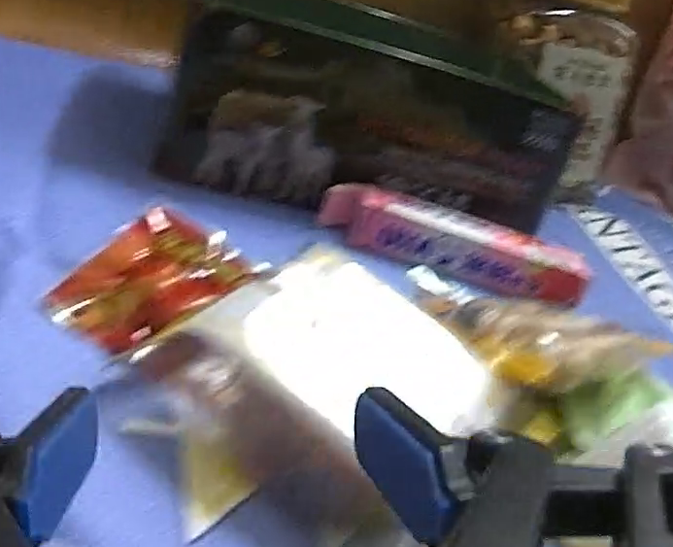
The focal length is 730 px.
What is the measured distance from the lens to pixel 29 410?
17.8 cm

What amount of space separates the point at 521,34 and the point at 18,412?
1.258ft

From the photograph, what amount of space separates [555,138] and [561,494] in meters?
0.29

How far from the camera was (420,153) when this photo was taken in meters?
0.34

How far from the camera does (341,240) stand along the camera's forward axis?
0.33 m

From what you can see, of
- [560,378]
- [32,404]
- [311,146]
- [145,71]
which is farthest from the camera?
[145,71]

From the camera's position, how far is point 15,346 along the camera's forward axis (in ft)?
0.64

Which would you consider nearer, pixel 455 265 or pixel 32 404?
pixel 32 404

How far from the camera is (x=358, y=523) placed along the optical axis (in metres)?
0.19

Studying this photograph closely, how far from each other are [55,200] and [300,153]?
11.5 cm

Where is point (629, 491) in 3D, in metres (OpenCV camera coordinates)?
(0.038, 0.028, 0.085)

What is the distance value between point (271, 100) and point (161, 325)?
135 mm

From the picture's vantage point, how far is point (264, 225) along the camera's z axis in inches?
12.54

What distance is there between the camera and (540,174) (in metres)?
0.36

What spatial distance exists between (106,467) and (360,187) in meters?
0.19

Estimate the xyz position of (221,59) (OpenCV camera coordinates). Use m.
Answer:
(-0.048, -0.092, 0.300)

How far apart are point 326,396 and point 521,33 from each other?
33.7 centimetres

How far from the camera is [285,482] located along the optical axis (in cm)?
19.4

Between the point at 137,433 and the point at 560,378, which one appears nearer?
the point at 137,433

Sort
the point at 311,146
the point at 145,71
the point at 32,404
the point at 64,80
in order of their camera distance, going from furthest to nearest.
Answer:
the point at 145,71
the point at 64,80
the point at 311,146
the point at 32,404

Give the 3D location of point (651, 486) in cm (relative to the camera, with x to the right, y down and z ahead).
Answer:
(4.1, 2.8, 8.5)

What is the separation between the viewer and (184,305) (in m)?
0.23

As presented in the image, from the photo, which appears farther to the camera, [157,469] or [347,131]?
[347,131]
